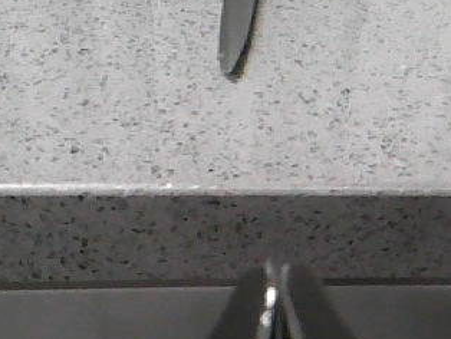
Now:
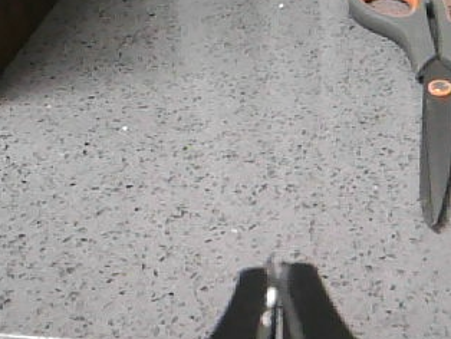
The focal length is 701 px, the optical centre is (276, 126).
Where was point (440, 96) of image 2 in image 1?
out of view
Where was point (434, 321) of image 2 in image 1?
[225, 148]
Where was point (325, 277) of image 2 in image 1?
[114, 120]
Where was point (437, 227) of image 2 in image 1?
[233, 78]
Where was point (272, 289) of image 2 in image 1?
on the gripper
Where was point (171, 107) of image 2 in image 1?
out of view
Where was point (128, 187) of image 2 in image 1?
out of view
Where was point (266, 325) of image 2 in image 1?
on the gripper
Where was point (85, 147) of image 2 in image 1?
out of view
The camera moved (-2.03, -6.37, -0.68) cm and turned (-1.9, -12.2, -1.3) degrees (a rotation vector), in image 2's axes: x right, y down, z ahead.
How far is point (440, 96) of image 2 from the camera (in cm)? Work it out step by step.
In image 1: out of view, so can't triangulate
Depth by eye: about 31.6 cm
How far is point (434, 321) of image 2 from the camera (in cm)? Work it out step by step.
In image 1: (225, 148)
Lens distortion: small
Without the rotation = (225, 148) rotated by (1.9, 12.2, 1.3) degrees = (375, 125)
Parallax in y = 125 - 321 = -196 px
Pixels from centre = 125 - 126 = -1 px
Depth = (focal length * move down - pixels from centre * move ahead) / parallax = (701 * (-6.37) - (-1) * (-0.68)) / (-196) = (-4465.37 - 0.68) / (-196) = -4466.05 / (-196) = 22.8 cm
